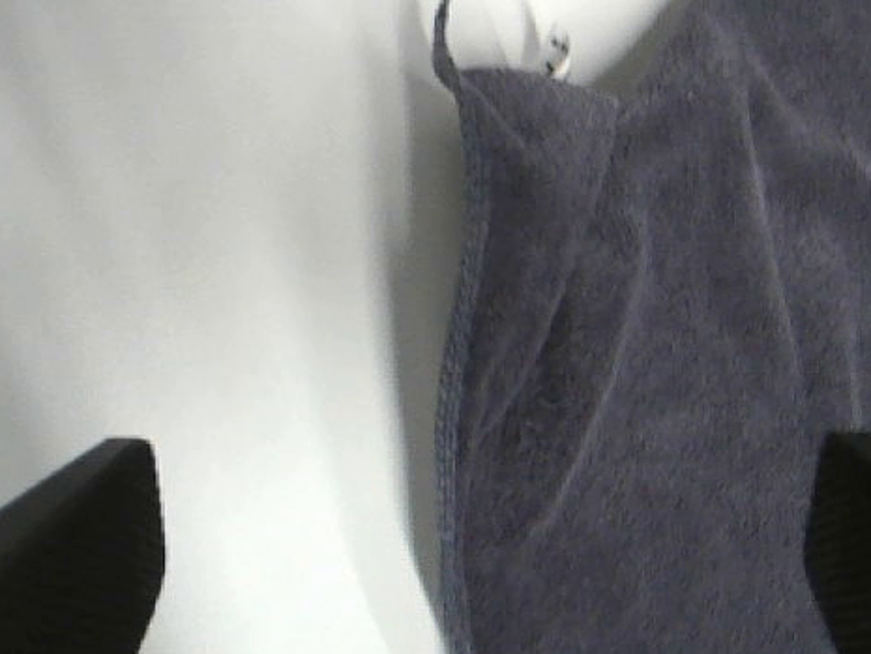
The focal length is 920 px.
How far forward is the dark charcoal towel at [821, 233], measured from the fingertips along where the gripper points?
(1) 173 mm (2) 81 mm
(1)
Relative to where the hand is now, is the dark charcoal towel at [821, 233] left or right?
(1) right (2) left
(1)
